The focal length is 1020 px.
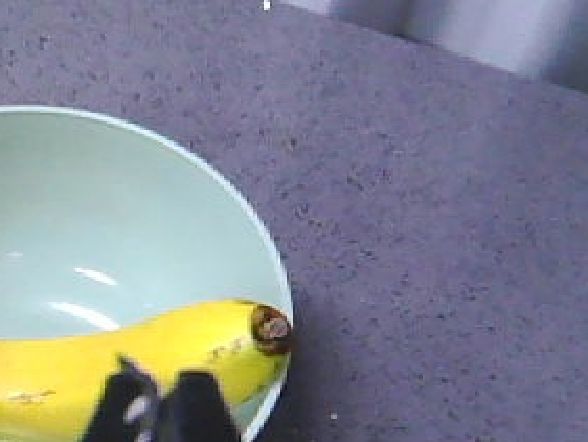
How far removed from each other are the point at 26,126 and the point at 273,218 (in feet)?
0.554

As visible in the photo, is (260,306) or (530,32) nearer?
(260,306)

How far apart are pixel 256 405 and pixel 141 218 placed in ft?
0.380

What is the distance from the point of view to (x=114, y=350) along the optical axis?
0.382m

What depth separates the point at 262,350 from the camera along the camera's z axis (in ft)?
1.154

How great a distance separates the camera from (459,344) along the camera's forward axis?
526mm

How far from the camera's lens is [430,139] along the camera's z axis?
630mm

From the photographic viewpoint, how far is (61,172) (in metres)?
0.446

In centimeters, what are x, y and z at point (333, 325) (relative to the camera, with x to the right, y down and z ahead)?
(1.9, 5.1, 51.7)

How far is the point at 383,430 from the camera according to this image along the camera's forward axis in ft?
1.580

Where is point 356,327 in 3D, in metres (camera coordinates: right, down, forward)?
(0.030, 0.053, 0.520)

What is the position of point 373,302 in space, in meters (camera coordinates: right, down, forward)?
(0.040, 0.041, 0.533)

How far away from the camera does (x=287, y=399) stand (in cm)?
48.2

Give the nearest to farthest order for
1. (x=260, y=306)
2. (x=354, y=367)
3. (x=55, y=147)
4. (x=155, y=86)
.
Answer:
(x=260, y=306) < (x=55, y=147) < (x=354, y=367) < (x=155, y=86)

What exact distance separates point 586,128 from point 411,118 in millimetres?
111

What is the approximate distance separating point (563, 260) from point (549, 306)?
37 mm

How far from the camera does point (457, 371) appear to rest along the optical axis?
0.514 m

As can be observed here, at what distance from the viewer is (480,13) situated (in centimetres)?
68.3

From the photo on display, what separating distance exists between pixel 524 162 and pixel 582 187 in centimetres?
3.5

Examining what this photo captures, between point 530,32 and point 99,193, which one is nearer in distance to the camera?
point 99,193

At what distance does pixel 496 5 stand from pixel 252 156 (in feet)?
0.661

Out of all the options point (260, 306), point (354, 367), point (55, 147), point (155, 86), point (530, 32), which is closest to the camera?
point (260, 306)

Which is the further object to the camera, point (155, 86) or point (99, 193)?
point (155, 86)
